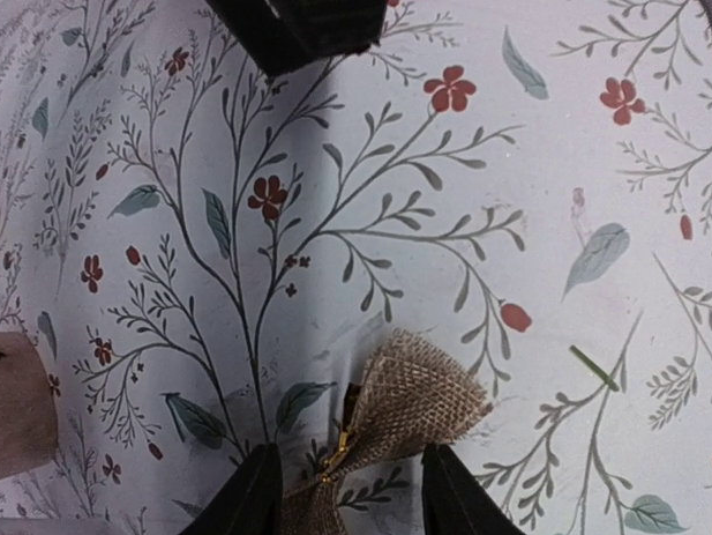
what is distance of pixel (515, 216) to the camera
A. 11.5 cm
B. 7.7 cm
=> A
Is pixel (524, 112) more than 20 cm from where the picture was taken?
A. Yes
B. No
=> B
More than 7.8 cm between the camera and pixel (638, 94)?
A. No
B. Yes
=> B
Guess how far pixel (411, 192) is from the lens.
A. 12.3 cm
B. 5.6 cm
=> A
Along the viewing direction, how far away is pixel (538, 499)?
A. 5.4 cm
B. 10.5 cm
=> B
